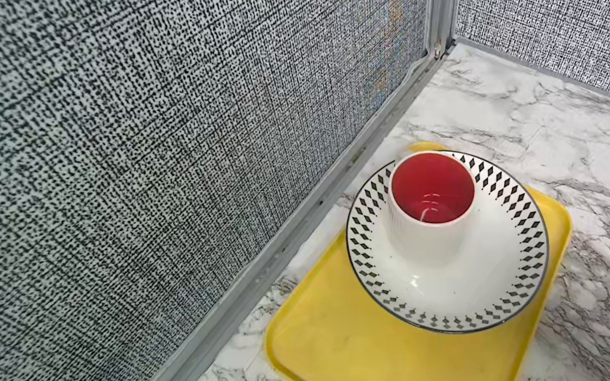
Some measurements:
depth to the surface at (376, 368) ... 35 centimeters
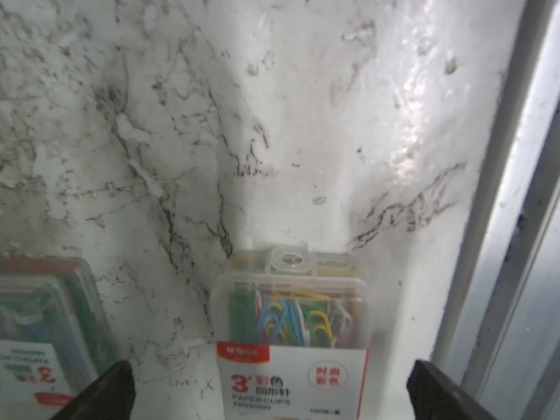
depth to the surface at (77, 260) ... 11 centimeters
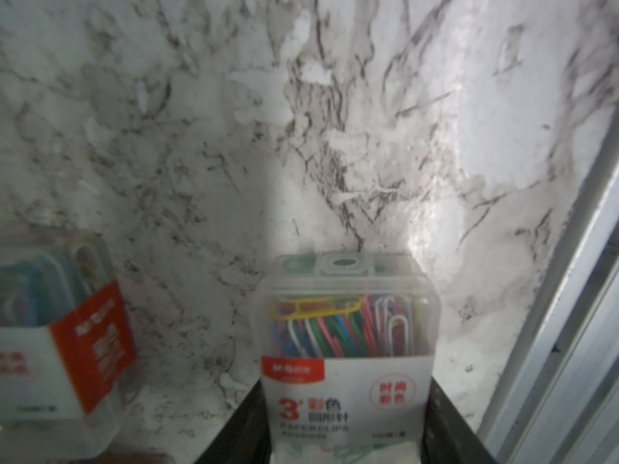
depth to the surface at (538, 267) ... 8 centimeters
